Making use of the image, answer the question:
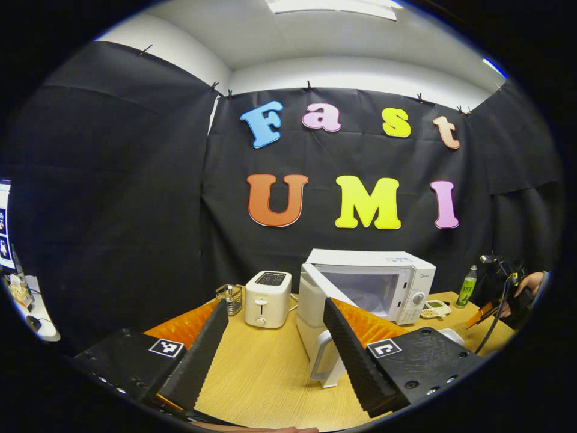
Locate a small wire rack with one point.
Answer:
[231,297]

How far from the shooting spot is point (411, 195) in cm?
81.1

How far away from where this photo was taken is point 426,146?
788mm

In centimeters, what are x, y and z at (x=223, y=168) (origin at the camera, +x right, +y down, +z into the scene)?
(-32.6, -27.4, 90.1)

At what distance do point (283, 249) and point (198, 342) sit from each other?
80.5 cm

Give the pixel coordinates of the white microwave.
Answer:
(380,279)

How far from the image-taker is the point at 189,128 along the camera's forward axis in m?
0.771

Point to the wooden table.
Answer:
[261, 373]

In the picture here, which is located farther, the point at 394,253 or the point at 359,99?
the point at 359,99

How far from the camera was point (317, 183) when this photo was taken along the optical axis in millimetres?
900

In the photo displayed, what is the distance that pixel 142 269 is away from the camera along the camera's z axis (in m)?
0.570

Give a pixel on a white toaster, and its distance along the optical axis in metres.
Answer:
[267, 297], 0.456 metres

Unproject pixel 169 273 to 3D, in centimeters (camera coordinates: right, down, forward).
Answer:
(-51.7, 28.4, 68.9)

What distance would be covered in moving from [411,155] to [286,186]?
0.701 meters

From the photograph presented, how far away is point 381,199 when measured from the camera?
0.847 metres

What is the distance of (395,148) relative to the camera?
2.776ft

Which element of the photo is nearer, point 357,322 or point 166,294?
point 357,322

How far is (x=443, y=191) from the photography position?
2.480 ft

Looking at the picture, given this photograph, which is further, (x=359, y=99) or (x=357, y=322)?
(x=359, y=99)

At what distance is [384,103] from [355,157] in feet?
1.638

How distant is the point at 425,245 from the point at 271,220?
76.5cm
